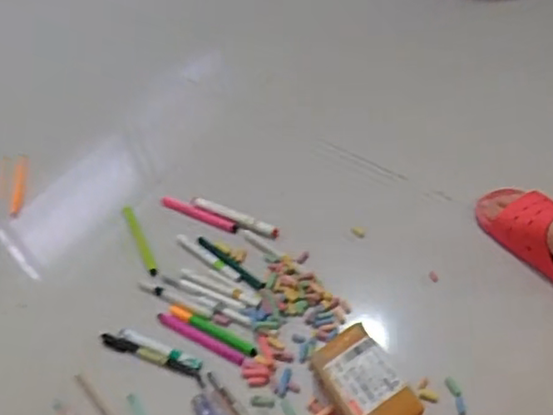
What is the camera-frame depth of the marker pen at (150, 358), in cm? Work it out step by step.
Edges: (100, 336), (200, 372)
Physical size across the view ≈ 14.4 cm
Size in pixels = √((200 − 100)² + (372 − 336)²) = 106 px
Focal length ≈ 620 px
Depth = focal length × physical size / size in pixels = 620 × 14.4 / 106 = 84.2 cm
